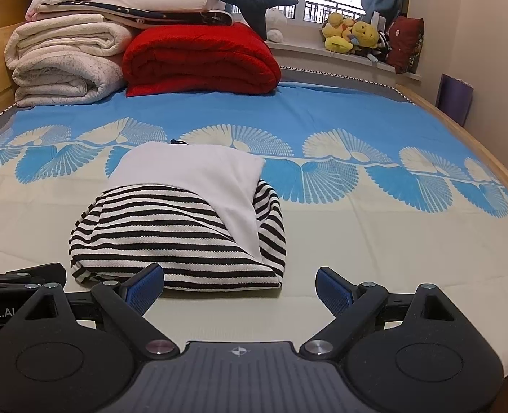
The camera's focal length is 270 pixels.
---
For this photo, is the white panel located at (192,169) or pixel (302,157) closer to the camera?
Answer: the white panel located at (192,169)
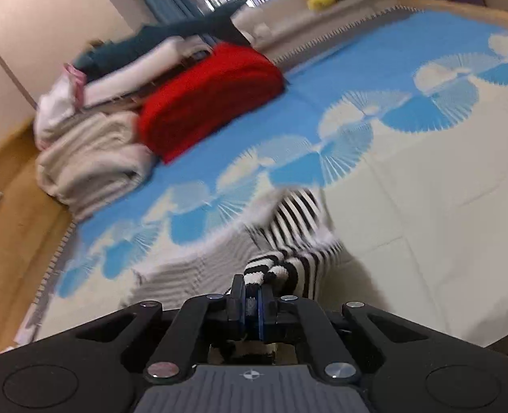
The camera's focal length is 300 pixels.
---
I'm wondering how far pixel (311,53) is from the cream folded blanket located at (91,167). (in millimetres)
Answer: 1105 mm
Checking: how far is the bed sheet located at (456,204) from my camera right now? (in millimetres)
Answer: 372 mm
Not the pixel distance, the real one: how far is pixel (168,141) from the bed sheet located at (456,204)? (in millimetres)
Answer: 1014 mm
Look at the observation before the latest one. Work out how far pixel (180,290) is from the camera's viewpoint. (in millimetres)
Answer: 323 mm
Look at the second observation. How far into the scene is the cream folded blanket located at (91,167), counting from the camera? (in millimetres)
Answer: 1131 mm
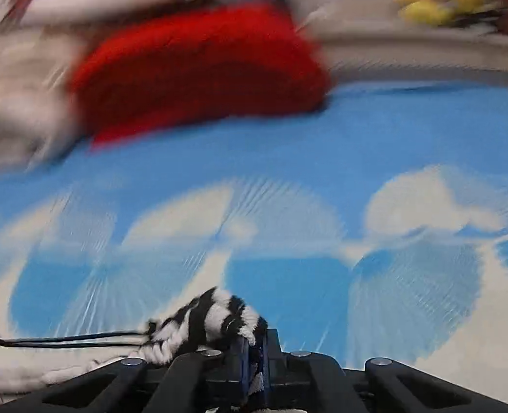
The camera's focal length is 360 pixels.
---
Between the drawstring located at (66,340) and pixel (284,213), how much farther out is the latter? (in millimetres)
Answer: 133 mm
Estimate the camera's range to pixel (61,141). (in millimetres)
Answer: 798 mm
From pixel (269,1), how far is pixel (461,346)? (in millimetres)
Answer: 887 mm
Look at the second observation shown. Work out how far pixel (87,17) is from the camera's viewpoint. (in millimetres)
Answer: 1229 mm
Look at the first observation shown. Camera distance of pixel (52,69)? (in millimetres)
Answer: 736 mm
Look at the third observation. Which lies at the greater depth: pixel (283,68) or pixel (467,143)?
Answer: pixel (283,68)
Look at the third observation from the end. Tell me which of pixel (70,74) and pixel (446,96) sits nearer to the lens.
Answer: pixel (70,74)
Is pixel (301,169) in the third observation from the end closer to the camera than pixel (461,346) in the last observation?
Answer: no
